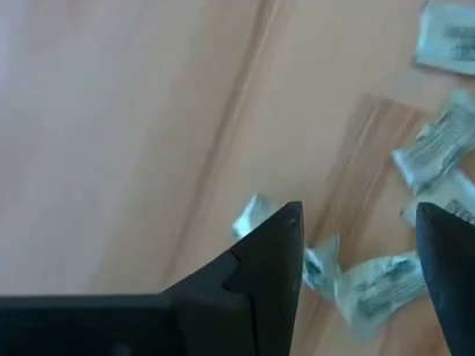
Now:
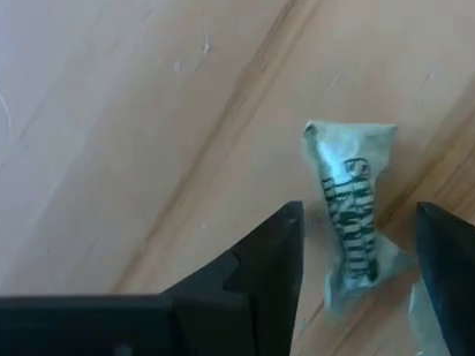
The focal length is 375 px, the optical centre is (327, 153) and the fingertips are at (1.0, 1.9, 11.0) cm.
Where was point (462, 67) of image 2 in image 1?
[332, 139]
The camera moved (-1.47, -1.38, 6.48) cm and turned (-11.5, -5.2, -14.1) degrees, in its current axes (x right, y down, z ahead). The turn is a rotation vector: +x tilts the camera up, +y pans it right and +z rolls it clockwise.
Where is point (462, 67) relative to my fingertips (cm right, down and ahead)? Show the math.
Match in image 1: (332, 139)
Lens distortion: small
With the camera's turn undone = (332, 139) rotated by (11.5, 5.2, 14.1) degrees = (379, 68)
Shift in x = 379 - 462 = -83 px
Pixels from centre = 379 - 327 = 52 px
Depth = (focal length * move right - pixels from centre * move ahead) / shift = (375 * (-1.47) - 52 * 6.48) / (-83) = (-551.25 - 336.96) / (-83) = -888.21 / (-83) = 10.7 cm
Right of the camera = (x - centre x) * depth / focal length = (462 - 327) * 10.7 / 375 = 3.9 cm
Down from the camera = (y - centre y) * depth / focal length = (67 - 153) * 10.7 / 375 = -2.5 cm
Offset = (right, down, depth) - fingertips = (3.9, -2.5, 10.7) - (1.0, 1.9, 11.0) = (2.9, -4.4, -0.3) cm
If I closed now, would that point be between the fingertips? no
